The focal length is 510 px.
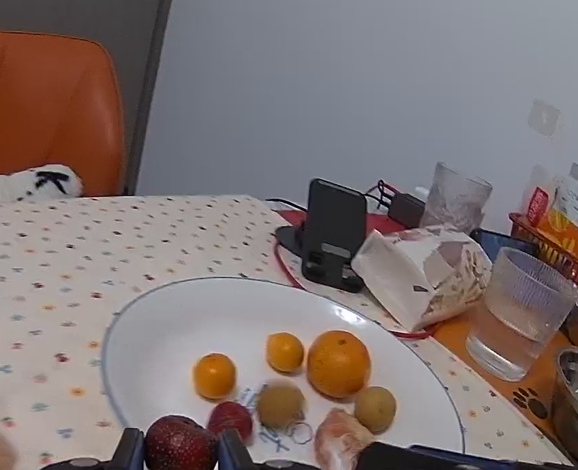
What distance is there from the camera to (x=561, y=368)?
0.363 meters

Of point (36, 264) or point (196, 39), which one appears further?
point (196, 39)

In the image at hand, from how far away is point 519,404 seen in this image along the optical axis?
390 millimetres

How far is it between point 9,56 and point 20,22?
0.862 metres

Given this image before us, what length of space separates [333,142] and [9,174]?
72.8 centimetres

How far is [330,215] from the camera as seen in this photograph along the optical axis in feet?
1.651

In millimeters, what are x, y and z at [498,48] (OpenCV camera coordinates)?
(406, -359, 861)

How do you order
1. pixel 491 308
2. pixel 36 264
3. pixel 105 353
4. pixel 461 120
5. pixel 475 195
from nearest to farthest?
pixel 105 353
pixel 36 264
pixel 491 308
pixel 475 195
pixel 461 120

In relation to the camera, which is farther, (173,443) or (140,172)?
(140,172)

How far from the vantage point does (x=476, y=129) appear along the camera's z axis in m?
0.913

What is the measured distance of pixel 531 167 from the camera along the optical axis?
83.5 centimetres

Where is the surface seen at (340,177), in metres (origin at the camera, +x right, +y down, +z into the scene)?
(0.120, -0.133, 1.169)

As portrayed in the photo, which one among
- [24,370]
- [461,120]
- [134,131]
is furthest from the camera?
[134,131]

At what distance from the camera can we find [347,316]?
1.134 ft

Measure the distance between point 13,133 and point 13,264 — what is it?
0.433 metres

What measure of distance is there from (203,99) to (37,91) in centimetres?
88.6

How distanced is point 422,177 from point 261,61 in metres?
0.586

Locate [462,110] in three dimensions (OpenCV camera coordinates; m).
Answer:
(0.342, -0.248, 0.932)

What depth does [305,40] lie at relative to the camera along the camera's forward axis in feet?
4.006

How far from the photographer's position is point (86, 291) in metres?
0.337

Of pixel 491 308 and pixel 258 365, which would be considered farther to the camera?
pixel 491 308

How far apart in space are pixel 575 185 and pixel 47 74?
841 mm

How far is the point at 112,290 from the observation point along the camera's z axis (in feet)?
1.147
